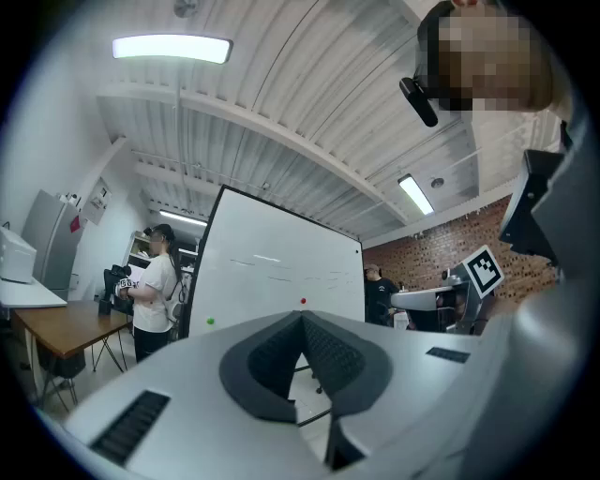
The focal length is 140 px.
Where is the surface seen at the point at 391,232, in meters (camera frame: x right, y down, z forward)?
(2.527, -0.149, 3.609)

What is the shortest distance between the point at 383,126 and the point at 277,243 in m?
2.009

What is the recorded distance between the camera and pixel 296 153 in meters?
1.956

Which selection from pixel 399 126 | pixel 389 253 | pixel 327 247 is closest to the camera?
pixel 327 247

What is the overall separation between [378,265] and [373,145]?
3112mm

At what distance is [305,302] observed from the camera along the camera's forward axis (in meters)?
0.837

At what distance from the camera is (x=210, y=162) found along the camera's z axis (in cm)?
204.8

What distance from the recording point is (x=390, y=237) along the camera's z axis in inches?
141.80

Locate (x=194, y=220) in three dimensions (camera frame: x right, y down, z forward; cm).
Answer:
(-268.7, -43.9, 304.6)

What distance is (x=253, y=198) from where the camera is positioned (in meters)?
0.833

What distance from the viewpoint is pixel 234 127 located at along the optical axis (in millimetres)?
1512

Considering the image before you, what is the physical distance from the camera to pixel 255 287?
68.8cm

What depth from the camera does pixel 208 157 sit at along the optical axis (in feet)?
6.405

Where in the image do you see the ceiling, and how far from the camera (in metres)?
(308, 112), 1.381 metres

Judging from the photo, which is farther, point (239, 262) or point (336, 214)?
point (336, 214)

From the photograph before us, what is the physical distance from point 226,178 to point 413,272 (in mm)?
4640

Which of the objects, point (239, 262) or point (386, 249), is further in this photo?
point (386, 249)

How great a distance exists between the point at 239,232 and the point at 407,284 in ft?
12.555
